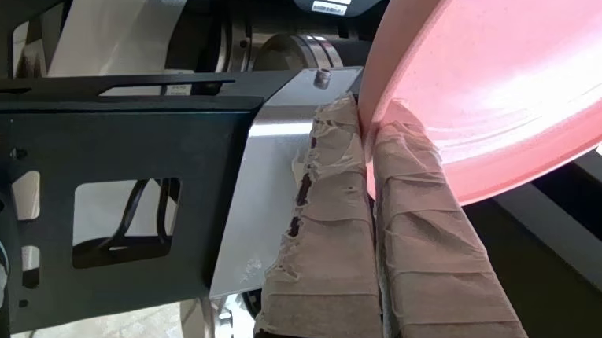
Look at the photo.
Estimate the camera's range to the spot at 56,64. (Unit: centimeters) 45.5 cm
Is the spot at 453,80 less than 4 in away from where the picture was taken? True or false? False
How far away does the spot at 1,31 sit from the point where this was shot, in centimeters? 43.2 cm
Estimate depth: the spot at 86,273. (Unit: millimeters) 291 mm
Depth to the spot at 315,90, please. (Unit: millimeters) 310 mm
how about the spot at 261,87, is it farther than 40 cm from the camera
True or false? False
